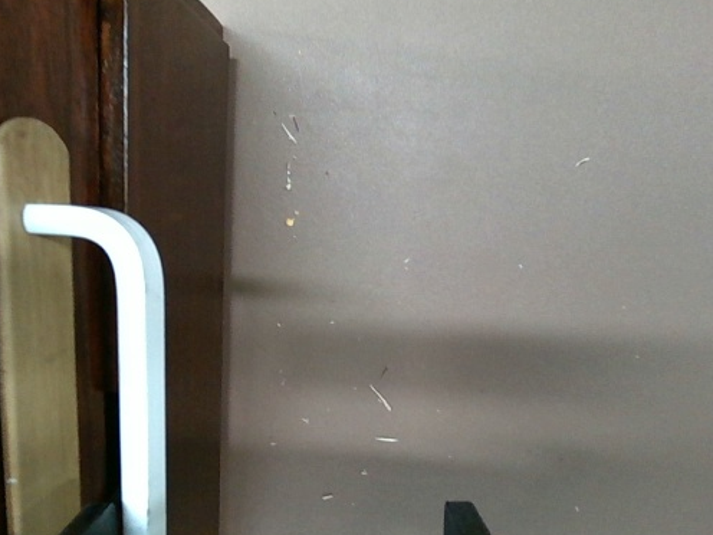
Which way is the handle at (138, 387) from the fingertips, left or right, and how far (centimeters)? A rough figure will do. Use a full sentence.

The side offset from the fingertips to the handle at (138, 387) works out to 3 cm left.

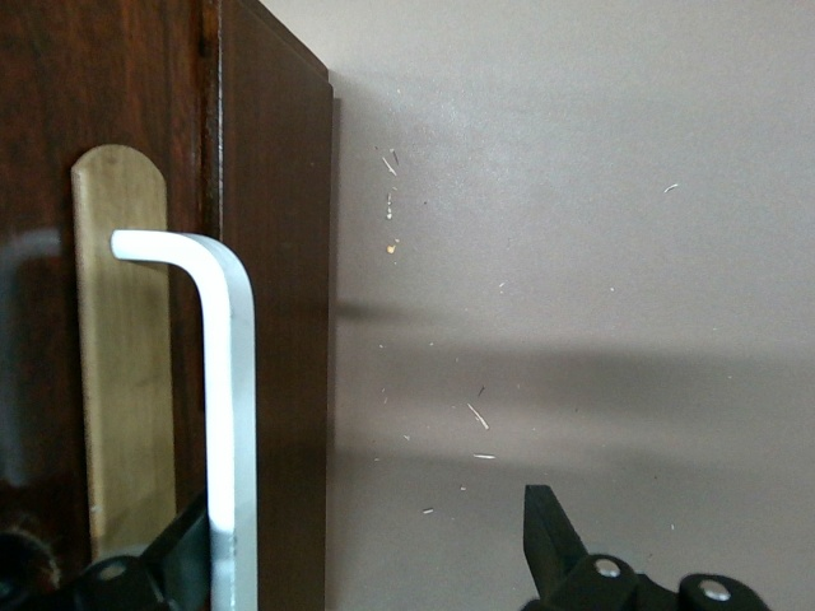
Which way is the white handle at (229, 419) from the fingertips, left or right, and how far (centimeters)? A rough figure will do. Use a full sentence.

The side offset from the fingertips to the white handle at (229, 419) works out to 3 cm left.

